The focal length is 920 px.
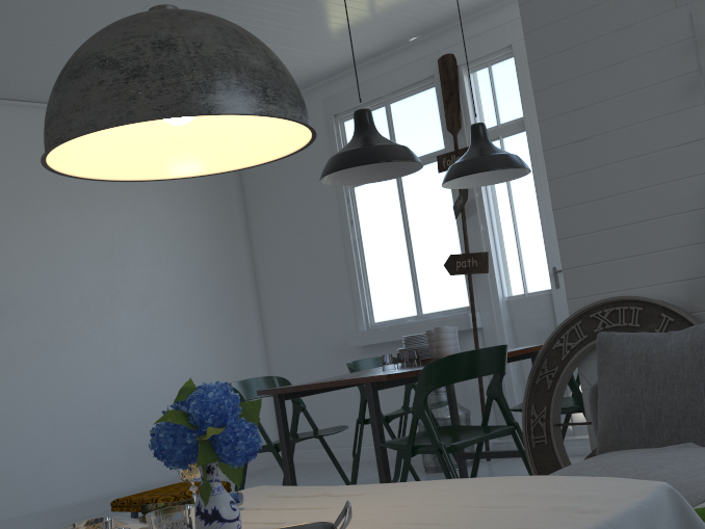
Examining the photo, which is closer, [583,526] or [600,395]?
[583,526]

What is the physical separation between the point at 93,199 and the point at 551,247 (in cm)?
426

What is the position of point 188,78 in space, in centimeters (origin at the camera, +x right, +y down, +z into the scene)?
(-32, -37, 185)

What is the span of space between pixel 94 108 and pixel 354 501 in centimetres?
113

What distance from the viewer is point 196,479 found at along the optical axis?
93.0 inches

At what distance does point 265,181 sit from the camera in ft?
31.7

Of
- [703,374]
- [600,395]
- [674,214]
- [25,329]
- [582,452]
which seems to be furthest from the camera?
[25,329]

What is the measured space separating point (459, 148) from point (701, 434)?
16.0 ft

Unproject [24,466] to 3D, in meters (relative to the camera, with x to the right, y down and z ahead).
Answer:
(-2.72, 1.68, 7.84)

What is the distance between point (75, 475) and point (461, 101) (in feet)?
15.2

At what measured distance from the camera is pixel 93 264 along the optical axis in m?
8.60

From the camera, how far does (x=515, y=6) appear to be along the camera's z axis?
7.38 m

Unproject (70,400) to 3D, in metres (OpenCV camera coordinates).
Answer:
(-2.45, 1.19, 8.22)

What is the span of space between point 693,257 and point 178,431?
9.10ft

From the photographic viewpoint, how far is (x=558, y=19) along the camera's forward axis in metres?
4.41

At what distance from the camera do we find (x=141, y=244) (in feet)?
29.5

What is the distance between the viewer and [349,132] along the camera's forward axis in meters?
8.85

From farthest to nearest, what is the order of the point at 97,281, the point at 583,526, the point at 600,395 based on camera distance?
the point at 97,281 > the point at 600,395 > the point at 583,526

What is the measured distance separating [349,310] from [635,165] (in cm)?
498

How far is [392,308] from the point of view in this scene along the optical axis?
856 centimetres

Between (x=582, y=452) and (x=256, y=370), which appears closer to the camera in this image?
(x=582, y=452)

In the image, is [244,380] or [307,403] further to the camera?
[307,403]

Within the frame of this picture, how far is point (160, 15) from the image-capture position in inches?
77.4
